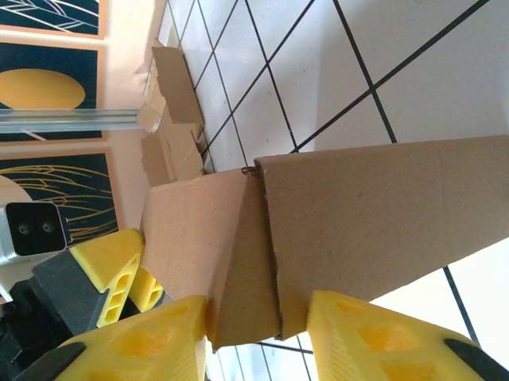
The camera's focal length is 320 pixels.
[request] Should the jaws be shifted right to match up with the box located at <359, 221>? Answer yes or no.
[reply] yes
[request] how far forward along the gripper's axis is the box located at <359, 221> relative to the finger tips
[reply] 1.8 cm along the approach axis.
